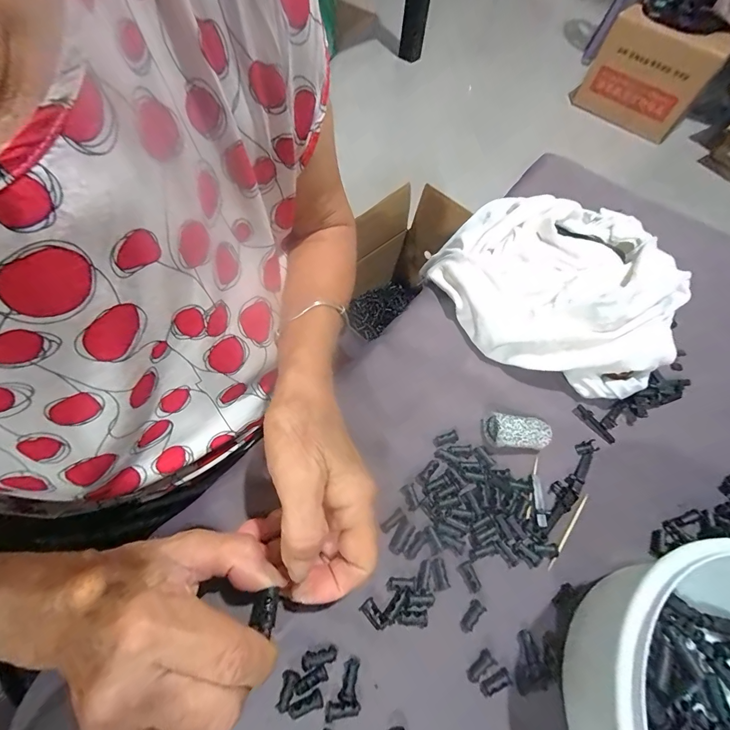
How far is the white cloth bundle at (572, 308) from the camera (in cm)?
33.4
